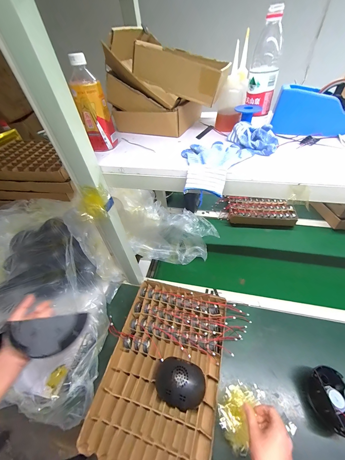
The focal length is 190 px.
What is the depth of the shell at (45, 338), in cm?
35.5
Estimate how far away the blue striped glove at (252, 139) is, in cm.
42.7
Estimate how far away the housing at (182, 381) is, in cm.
49.0
